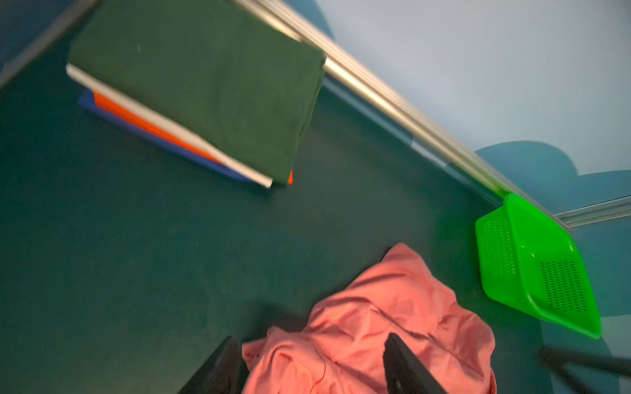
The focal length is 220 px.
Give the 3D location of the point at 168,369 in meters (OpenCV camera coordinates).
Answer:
(-0.153, 0.157, 0.235)

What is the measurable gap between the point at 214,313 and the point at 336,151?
1.080 ft

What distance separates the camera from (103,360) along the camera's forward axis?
0.708ft

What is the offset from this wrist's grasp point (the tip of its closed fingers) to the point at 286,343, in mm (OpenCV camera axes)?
(-28, 89, 158)

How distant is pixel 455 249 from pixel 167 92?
0.611 metres

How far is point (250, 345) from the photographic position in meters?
0.269

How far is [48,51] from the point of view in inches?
10.67

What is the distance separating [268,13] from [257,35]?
0.080 meters

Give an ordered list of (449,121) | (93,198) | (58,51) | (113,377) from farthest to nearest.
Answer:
(449,121) > (58,51) > (93,198) > (113,377)

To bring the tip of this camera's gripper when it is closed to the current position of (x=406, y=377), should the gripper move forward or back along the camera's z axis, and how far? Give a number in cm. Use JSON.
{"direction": "back", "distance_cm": 2.3}

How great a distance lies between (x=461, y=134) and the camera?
1.715ft

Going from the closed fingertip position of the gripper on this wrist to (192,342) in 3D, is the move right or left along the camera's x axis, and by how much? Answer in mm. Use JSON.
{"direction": "left", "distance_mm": 135}

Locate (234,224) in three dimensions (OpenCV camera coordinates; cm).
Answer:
(-10.8, 1.7, 30.9)

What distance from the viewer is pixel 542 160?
54.0 cm

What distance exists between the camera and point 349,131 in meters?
0.473

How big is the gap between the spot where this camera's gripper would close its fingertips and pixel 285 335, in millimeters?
193

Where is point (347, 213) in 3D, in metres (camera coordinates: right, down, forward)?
(0.065, 0.003, 0.407)

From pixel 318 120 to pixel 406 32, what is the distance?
0.643 ft

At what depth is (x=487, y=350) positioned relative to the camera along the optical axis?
1.277 feet

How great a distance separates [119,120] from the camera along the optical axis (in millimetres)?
258

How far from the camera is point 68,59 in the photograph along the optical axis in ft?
0.674

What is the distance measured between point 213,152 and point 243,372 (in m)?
0.251

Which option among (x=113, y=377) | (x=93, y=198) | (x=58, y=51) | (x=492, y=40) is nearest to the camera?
(x=113, y=377)

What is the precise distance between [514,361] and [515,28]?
2.064ft

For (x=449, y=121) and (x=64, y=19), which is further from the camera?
(x=449, y=121)

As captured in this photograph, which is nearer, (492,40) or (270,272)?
(270,272)

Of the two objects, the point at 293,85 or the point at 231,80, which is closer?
the point at 231,80
